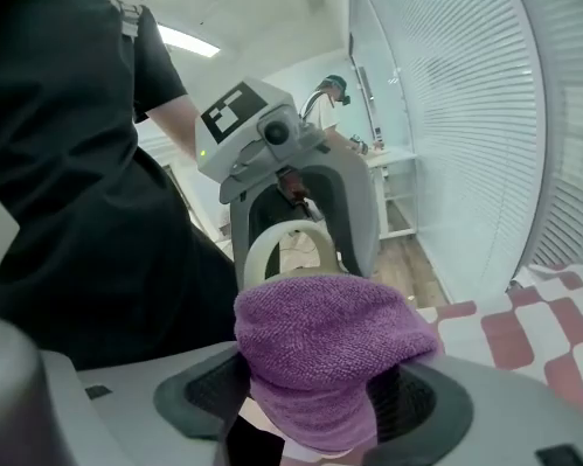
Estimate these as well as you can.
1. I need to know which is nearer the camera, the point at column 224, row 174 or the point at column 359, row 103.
The point at column 224, row 174
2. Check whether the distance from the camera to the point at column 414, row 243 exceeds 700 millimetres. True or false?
True
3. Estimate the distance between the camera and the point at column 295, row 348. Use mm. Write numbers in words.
Sixty-one millimetres
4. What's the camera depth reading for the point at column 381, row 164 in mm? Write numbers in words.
One thousand one hundred sixty-five millimetres
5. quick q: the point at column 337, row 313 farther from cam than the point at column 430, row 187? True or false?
False
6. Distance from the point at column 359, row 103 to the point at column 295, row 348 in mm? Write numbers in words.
Three thousand three hundred seventy-one millimetres
